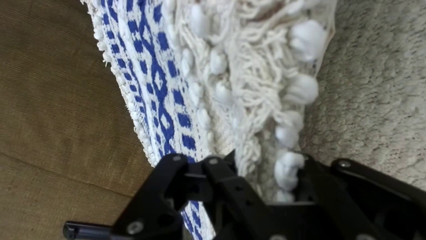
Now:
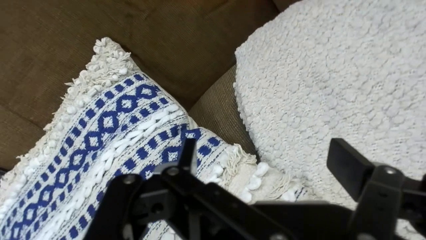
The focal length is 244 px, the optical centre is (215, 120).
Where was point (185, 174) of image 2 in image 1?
on the gripper
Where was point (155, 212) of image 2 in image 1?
on the gripper
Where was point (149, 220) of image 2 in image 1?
on the gripper
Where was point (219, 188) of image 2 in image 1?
on the gripper
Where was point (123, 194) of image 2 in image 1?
on the gripper
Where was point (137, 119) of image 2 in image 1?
hidden
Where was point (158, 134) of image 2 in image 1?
hidden
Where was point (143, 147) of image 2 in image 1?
hidden
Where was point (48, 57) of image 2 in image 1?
[78, 133]
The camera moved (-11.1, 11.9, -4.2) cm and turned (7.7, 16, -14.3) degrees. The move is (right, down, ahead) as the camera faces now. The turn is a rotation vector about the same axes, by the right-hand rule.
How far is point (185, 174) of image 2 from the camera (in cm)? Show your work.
Same point in image 1: it moves with the camera, so can't triangulate
Estimated depth ≈ 11.4 cm
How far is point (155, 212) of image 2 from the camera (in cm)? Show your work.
Same point in image 1: it moves with the camera, so can't triangulate
Estimated depth ≈ 11.4 cm
